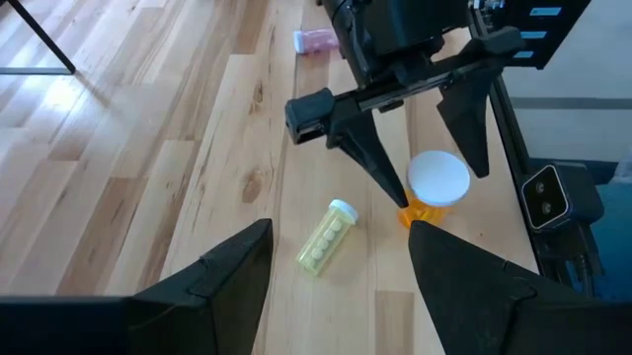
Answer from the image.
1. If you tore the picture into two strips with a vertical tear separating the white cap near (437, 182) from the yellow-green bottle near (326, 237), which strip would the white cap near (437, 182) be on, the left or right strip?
Right
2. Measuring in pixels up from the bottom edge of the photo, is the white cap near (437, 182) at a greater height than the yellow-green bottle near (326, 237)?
Yes
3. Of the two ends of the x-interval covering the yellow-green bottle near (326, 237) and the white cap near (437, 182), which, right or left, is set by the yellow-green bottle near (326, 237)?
Left
